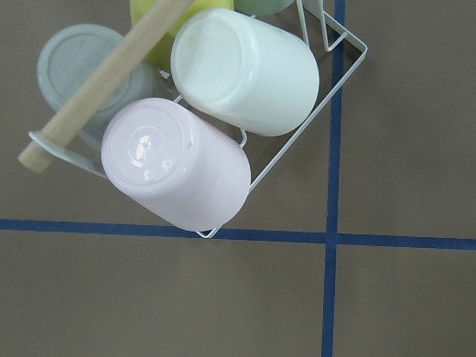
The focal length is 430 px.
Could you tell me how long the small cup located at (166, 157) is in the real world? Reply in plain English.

Best guess, 0.100 m.

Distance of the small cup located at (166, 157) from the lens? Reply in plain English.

It's about 0.230 m away.

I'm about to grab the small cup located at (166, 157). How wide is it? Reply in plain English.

My estimate is 0.060 m.

